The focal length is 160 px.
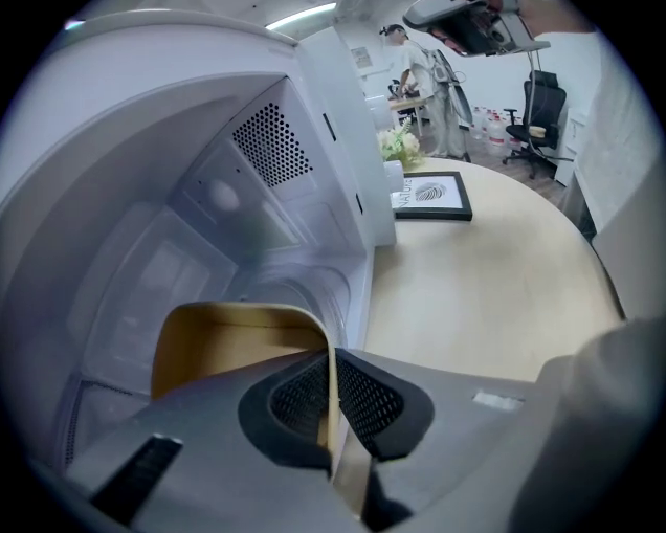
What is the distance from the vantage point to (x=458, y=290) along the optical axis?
0.159 metres

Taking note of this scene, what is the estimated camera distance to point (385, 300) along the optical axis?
19.0cm

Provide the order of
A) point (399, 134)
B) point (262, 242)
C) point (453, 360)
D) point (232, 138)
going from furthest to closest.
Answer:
point (399, 134), point (262, 242), point (453, 360), point (232, 138)

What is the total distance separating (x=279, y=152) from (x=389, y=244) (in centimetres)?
17.5

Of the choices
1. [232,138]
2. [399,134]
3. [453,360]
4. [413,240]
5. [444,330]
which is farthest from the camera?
[399,134]

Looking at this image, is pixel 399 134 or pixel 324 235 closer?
pixel 324 235

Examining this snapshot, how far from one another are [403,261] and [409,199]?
139mm

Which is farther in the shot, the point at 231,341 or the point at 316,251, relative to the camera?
the point at 316,251

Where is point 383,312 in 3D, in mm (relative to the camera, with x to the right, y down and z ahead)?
(61, 56, 182)

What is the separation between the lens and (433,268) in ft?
0.615

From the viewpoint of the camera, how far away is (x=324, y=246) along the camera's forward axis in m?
0.177

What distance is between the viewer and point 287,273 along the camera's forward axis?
8.11 inches

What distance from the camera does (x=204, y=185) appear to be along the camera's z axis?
0.127 m

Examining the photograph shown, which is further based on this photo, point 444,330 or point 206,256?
point 206,256

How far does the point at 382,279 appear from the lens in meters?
0.208

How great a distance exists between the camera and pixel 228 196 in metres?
0.137

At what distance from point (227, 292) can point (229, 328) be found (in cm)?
13.8

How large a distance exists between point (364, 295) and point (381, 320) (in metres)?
0.045

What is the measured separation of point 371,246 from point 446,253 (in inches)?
4.26

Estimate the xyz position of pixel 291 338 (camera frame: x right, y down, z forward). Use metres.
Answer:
(-0.036, 0.064, 0.130)

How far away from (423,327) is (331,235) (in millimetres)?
142

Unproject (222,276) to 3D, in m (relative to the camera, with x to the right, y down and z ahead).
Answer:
(-0.200, 0.019, 0.251)

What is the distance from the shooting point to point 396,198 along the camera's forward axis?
28.3 centimetres
